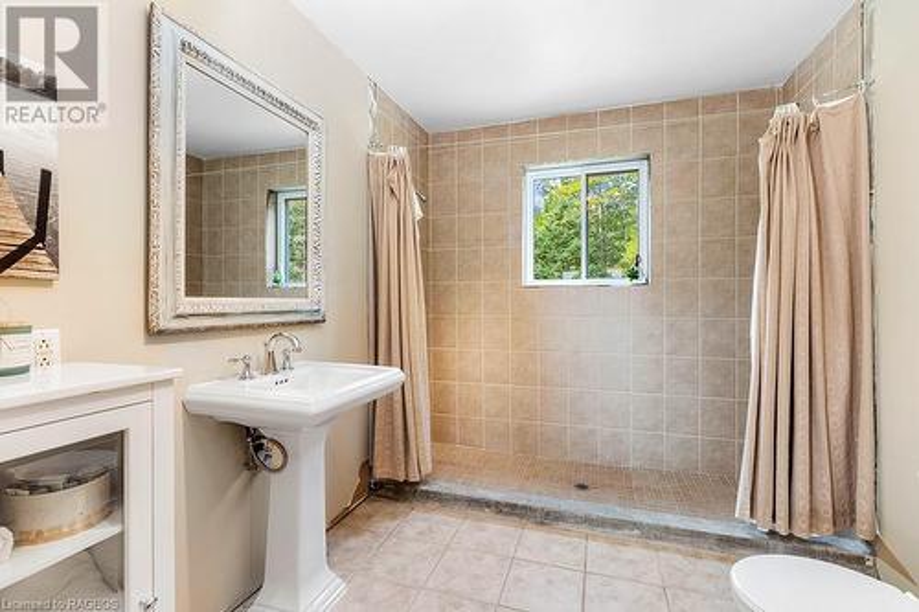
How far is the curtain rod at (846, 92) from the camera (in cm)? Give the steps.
Edges: (814, 96), (871, 86)
True span ≈ 24.4 cm
Span in the image = √((871 − 814)² + (96 − 86)²) = 58 px
Focal length ≈ 440 px
Distance = focal length × true span ÷ span in the image = 440 × 24.4 ÷ 58 = 185.1 cm
